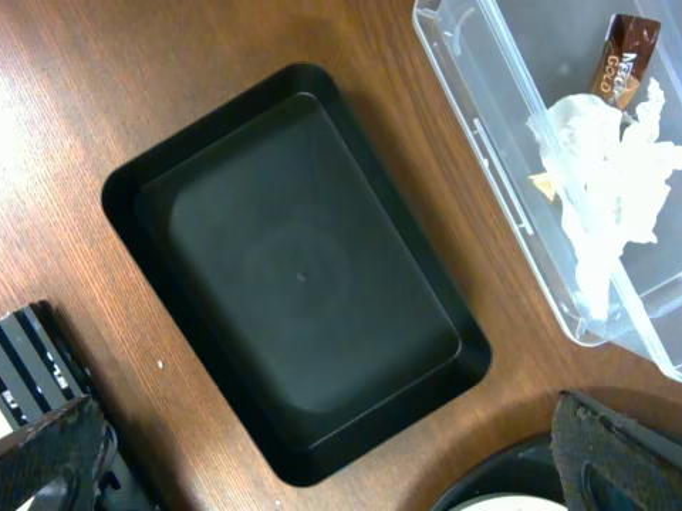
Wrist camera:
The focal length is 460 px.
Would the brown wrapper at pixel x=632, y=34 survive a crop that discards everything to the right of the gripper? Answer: no
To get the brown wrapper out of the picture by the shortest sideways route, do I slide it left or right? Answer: right
